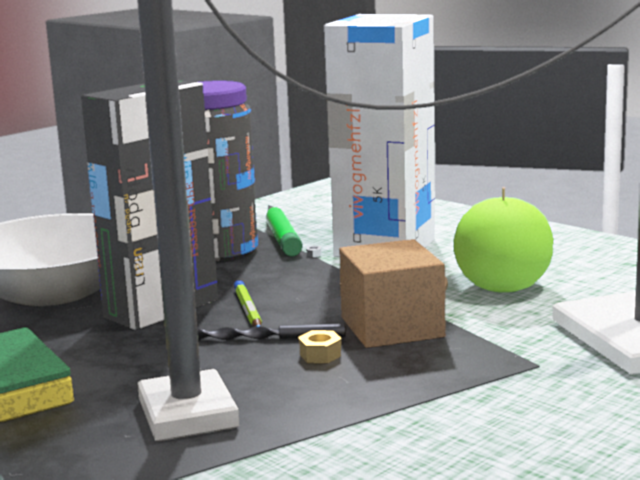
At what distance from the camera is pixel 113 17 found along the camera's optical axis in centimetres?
256.8

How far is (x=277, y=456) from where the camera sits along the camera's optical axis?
26.35 inches

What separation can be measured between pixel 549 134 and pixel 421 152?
3.885 feet

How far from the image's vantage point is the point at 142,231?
2.803 ft

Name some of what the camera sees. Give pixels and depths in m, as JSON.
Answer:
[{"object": "pencil", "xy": [247, 304], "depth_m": 0.888}]

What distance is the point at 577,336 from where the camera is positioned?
815 millimetres

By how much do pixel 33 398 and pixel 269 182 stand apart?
183.4cm

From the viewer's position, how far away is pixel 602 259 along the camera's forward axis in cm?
98.8

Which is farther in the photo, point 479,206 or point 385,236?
point 385,236

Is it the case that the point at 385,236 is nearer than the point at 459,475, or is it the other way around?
the point at 459,475

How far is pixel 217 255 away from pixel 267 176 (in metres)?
1.54

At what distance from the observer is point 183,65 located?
231.7 cm

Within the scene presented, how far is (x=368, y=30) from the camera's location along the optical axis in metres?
0.95

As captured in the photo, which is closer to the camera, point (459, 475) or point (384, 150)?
point (459, 475)

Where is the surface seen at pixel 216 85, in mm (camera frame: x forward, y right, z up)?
(1007, -91, 136)

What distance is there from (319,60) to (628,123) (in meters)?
1.92

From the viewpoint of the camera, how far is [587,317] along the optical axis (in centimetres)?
81.5

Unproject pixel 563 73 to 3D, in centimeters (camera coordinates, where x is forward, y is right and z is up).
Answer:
(209.3, 44.5, 30.4)
